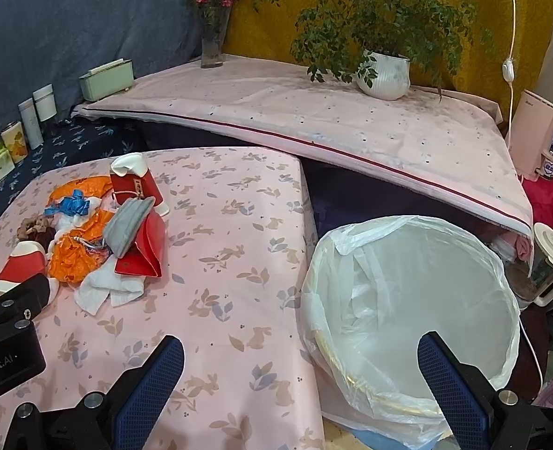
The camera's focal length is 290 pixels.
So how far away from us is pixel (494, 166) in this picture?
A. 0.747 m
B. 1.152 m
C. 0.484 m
C.
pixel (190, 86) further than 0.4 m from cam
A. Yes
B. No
A.
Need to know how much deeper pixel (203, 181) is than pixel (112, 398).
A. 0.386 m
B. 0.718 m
A.
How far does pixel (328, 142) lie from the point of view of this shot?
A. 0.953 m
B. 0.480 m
B.
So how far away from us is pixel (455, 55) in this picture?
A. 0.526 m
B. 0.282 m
A.
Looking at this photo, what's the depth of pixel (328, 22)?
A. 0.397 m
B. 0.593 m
B.
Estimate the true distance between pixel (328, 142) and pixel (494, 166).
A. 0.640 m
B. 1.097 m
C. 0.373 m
C.
